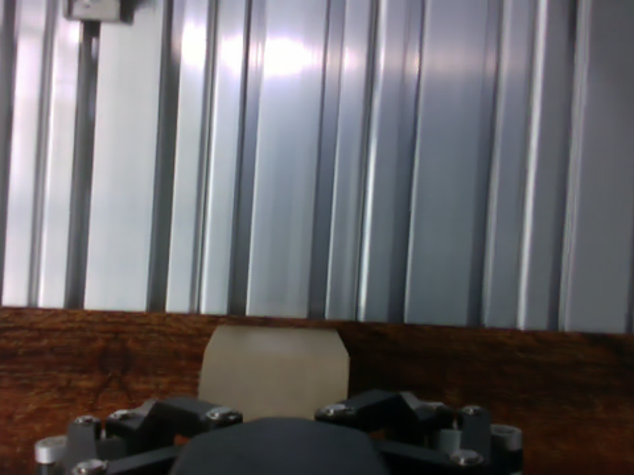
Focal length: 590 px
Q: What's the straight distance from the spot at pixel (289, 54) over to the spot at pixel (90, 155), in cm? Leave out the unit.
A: 11.1
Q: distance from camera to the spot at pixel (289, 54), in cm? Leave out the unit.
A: 29.7
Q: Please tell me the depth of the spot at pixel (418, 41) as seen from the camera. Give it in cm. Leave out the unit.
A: 30.1
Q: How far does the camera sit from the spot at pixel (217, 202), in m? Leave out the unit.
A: 0.296
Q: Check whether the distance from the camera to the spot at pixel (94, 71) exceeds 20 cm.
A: yes
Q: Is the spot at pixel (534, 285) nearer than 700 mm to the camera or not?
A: yes
